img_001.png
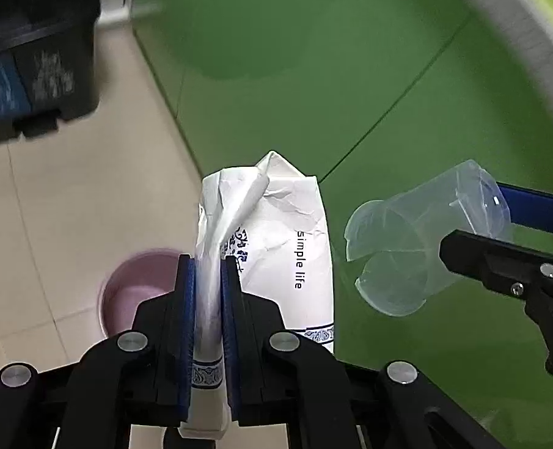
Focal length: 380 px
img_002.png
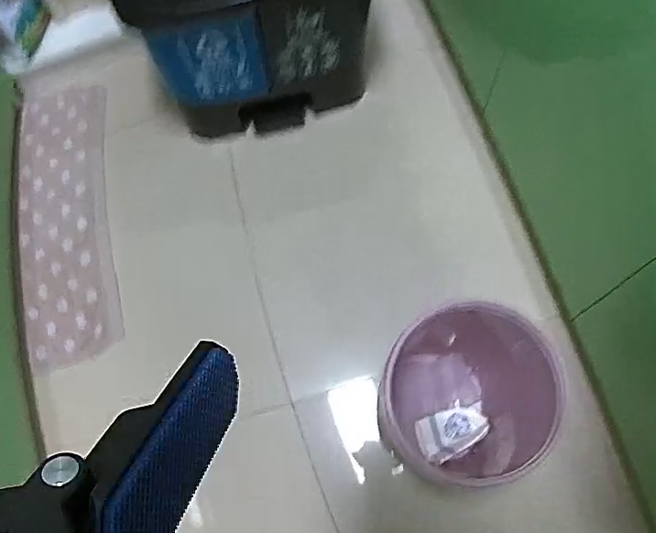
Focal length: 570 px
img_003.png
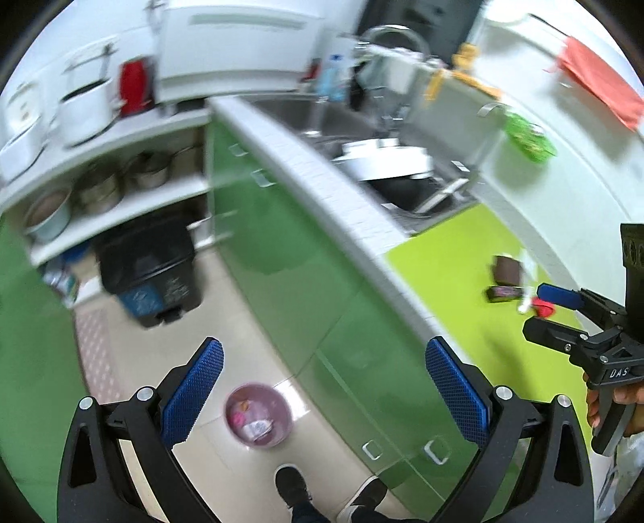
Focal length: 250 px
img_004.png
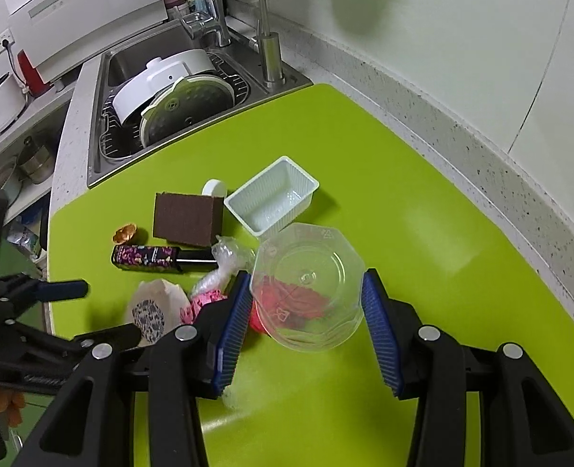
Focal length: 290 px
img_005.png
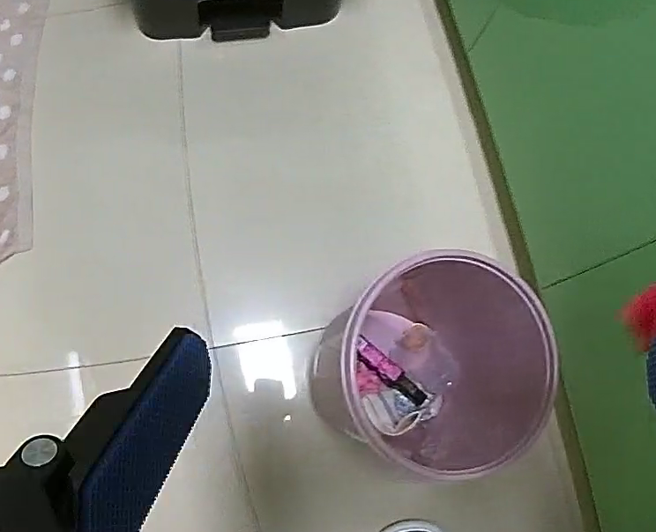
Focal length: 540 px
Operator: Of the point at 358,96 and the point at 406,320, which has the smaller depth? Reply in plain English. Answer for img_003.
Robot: Closer: the point at 406,320
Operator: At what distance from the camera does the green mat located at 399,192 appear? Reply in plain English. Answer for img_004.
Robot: Maybe 30.6 cm.
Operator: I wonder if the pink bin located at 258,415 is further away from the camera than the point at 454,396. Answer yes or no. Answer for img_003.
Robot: yes
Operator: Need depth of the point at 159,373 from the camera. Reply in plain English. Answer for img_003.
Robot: The depth is 81.7 cm.
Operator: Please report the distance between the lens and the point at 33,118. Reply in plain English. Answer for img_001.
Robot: Close to 78.8 cm.
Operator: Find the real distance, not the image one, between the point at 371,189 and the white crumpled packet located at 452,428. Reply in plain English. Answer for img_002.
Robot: It comes to 44.6 cm.
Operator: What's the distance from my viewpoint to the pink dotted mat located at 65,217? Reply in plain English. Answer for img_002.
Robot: Its depth is about 101.5 cm.
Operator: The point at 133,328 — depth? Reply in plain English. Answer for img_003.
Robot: Looks like 88.3 cm.
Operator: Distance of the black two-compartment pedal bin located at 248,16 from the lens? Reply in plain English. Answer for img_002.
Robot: Roughly 74.2 cm.
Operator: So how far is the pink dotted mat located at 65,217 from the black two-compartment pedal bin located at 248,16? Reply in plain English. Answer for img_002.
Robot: The distance is about 55.0 cm.
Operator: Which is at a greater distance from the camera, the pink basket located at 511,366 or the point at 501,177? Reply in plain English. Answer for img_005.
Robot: The point at 501,177 is further.
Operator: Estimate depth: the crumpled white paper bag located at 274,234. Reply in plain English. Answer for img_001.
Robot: About 12.8 cm from the camera.
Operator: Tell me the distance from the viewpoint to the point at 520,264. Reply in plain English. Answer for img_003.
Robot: Close to 37.3 cm.
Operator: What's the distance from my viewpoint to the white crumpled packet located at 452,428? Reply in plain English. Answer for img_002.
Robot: I'd estimate 74.8 cm.
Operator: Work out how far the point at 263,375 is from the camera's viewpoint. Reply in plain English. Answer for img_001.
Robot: Somewhere near 7.8 cm.
